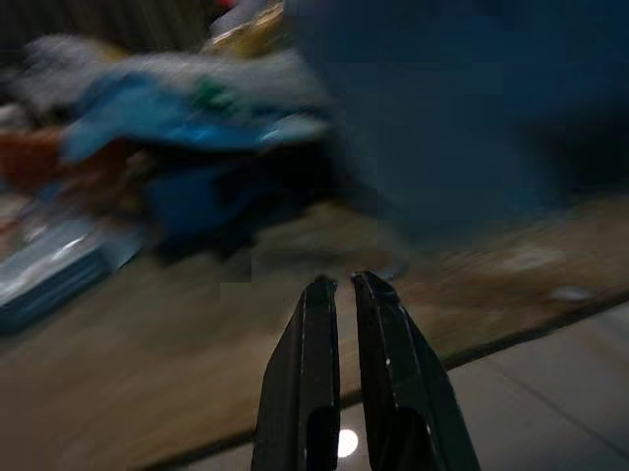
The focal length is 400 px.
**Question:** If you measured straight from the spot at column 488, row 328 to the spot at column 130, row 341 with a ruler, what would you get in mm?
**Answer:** approx. 171mm

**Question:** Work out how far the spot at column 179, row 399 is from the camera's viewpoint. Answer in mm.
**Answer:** approx. 162mm

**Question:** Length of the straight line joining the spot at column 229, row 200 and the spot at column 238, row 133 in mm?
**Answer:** approx. 55mm

